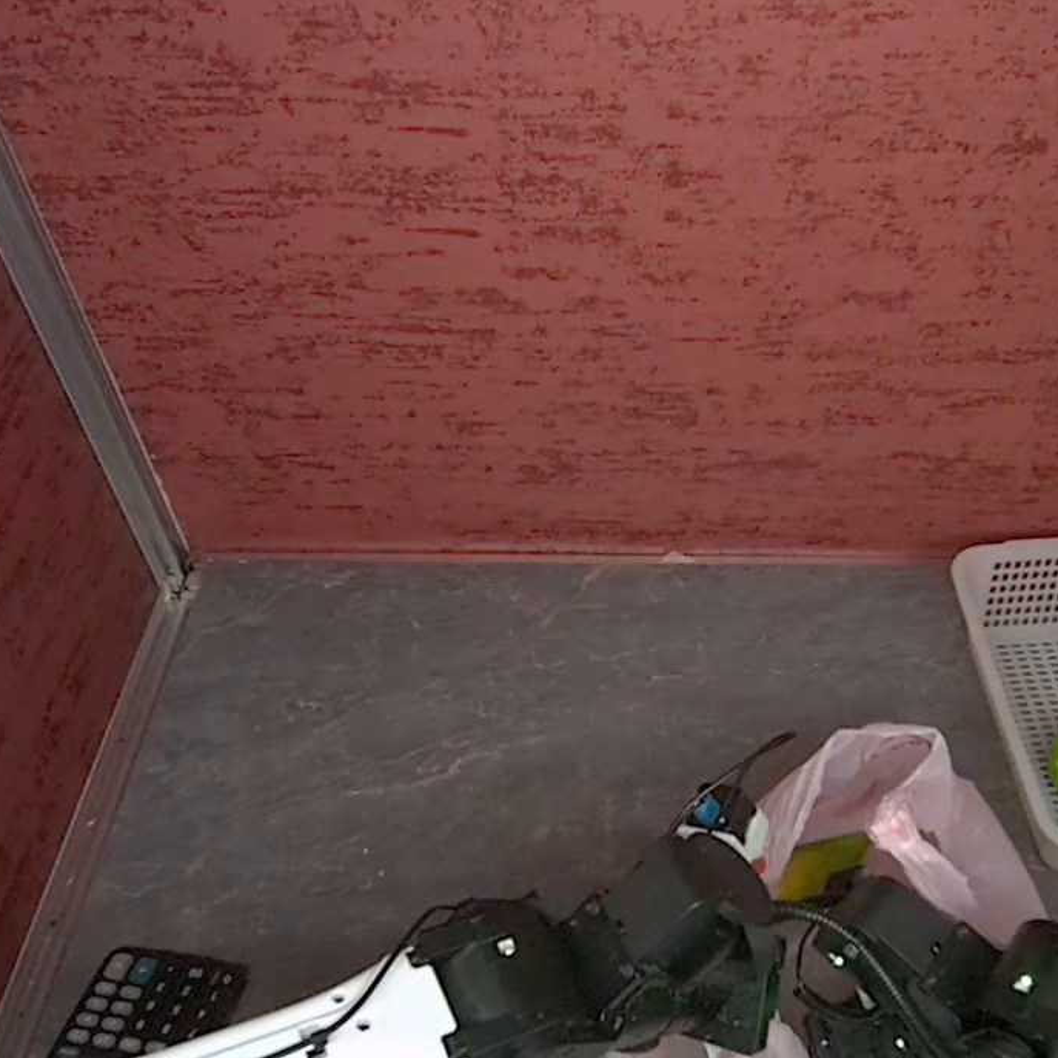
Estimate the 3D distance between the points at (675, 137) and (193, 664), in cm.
69.8
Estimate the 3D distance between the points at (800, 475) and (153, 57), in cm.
68.2
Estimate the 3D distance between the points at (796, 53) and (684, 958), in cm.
68.9
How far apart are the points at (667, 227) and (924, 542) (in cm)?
47.2
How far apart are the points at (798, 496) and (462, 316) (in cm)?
40.3
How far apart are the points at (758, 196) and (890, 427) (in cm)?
28.4
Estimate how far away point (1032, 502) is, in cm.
121.1
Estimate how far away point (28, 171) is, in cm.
93.4
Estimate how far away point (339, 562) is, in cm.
123.6
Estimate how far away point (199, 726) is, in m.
1.092
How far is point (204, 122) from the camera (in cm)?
90.0
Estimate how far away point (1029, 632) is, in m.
1.162
